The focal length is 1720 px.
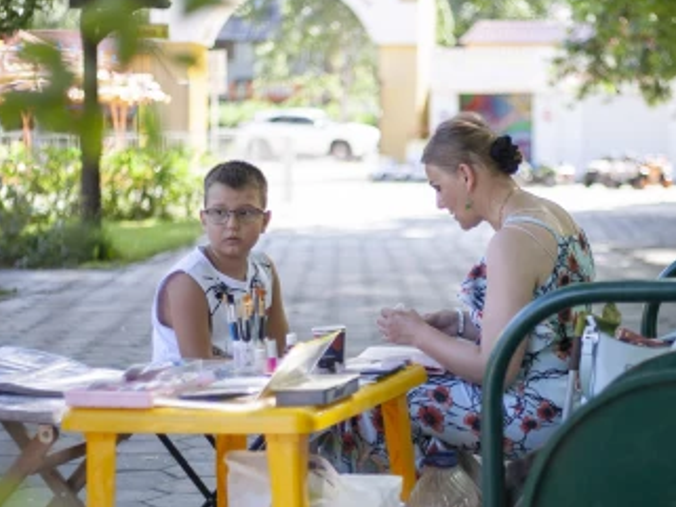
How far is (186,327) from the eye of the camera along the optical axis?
5243 mm

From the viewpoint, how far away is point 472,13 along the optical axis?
73040mm

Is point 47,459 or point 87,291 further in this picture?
point 87,291

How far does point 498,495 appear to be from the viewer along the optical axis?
12.4 ft

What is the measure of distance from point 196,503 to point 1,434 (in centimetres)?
159

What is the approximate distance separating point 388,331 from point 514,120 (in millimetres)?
45451

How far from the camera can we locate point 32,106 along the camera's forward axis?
136cm

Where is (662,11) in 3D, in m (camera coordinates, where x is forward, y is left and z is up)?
(15.58, -2.94, 2.20)

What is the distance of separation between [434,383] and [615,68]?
18774 millimetres

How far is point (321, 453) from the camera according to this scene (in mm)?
5038

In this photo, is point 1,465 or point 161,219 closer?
point 1,465

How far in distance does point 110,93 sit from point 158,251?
19.3 meters

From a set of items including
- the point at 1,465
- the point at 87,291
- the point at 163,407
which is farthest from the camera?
the point at 87,291

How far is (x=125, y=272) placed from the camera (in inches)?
706

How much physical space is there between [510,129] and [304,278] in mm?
34540

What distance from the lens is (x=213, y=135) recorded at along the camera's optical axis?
139 ft

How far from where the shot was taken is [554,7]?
2653 inches

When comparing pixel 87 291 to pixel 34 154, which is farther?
pixel 87 291

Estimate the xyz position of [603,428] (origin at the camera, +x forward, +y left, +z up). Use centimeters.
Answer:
(329, -51, -34)

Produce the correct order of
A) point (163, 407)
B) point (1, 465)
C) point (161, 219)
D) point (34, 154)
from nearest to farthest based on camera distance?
point (1, 465), point (34, 154), point (163, 407), point (161, 219)

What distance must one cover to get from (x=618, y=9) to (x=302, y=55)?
2351 inches

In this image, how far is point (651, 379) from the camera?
3219mm

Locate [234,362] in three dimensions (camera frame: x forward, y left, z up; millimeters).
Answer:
(4802, 286, -304)
